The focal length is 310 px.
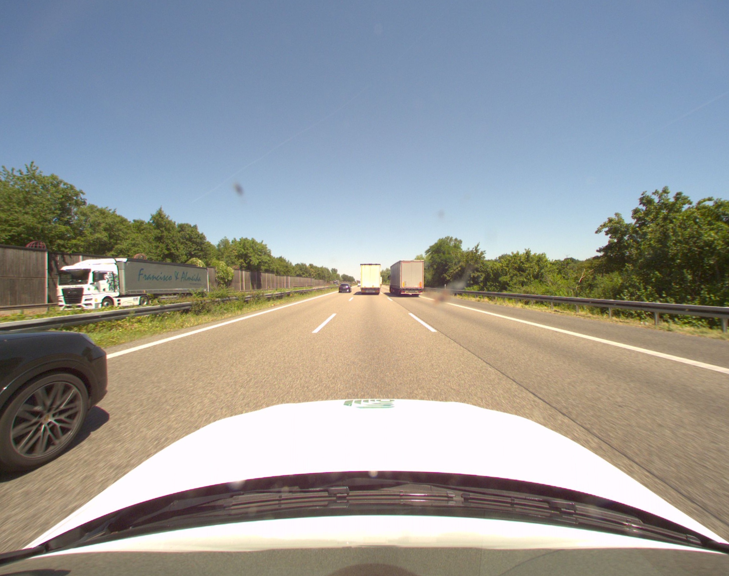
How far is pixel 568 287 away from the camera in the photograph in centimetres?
2124

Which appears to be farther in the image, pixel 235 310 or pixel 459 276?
pixel 459 276

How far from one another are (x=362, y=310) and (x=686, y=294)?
13.9m

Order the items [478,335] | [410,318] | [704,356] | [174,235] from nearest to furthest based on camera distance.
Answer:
[704,356] < [478,335] < [410,318] < [174,235]

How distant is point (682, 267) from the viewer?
13091 millimetres

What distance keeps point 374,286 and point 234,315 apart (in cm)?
2445

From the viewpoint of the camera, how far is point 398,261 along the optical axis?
3602 cm

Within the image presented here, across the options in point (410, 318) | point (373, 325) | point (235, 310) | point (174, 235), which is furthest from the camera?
point (174, 235)

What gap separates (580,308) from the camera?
57.7ft

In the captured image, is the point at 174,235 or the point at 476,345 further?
the point at 174,235

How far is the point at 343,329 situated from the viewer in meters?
10.3

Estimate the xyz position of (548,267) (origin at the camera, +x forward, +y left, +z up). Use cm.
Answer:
(2534, -1488, 163)

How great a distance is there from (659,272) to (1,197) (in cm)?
4559

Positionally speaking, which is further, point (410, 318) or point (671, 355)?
point (410, 318)

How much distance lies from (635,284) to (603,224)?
266 inches

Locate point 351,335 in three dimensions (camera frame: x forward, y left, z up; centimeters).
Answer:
(917, 37, -135)

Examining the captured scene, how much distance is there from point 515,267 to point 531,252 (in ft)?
8.58

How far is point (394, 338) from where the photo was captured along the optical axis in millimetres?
8485

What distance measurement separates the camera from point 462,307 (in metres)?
18.9

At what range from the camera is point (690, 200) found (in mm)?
17626

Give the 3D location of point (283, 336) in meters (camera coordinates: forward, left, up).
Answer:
(9.17, 2.37, -1.38)

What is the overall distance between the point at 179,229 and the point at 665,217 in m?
61.3

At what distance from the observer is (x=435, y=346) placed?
745 centimetres
